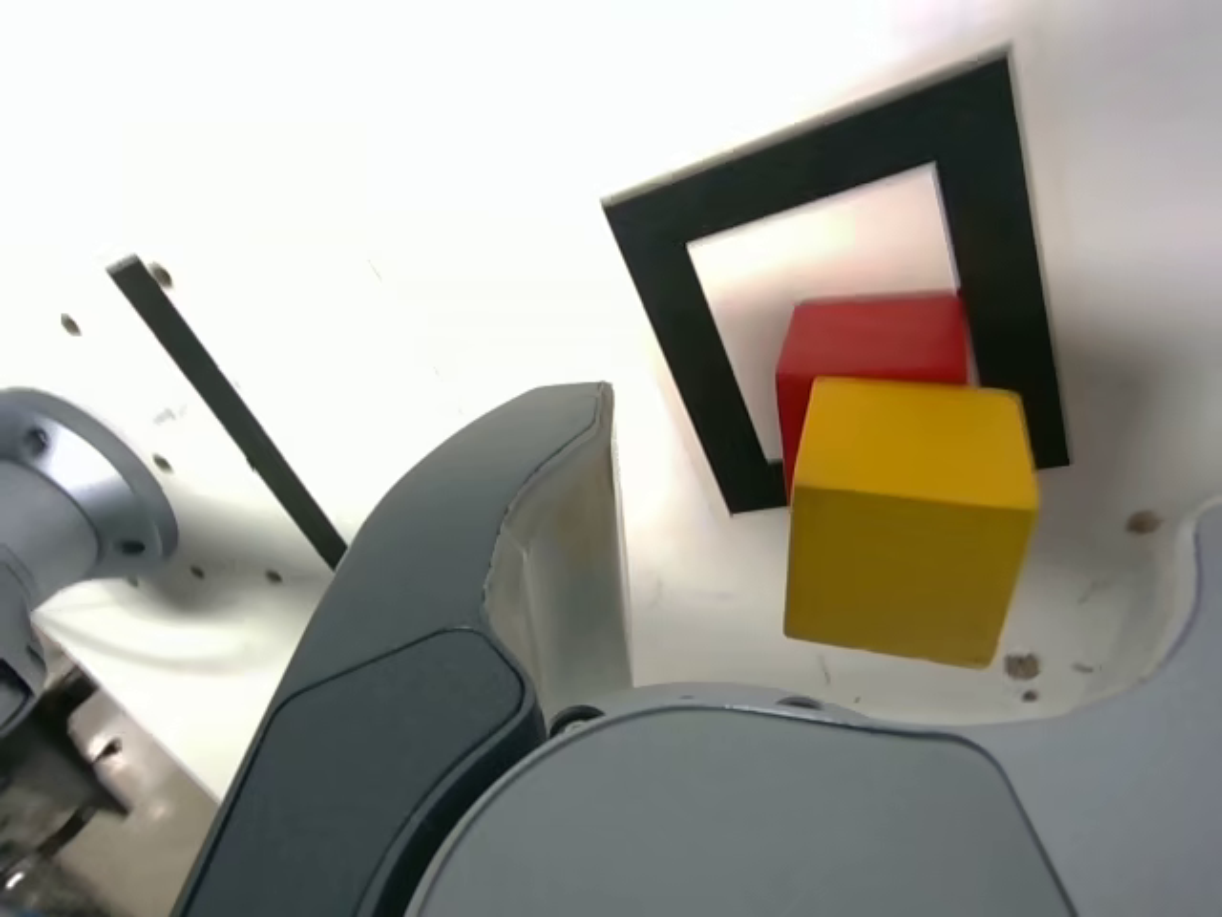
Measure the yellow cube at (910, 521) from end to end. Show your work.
Real size ~ 5.6 cm
Edge pixels: (888, 655), (933, 383)
Apparent size = sqrt((933 - 888)**2 + (655 - 383)**2) = 276 px
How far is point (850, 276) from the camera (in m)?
0.189
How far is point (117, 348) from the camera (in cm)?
29.4
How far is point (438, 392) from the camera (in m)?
0.254
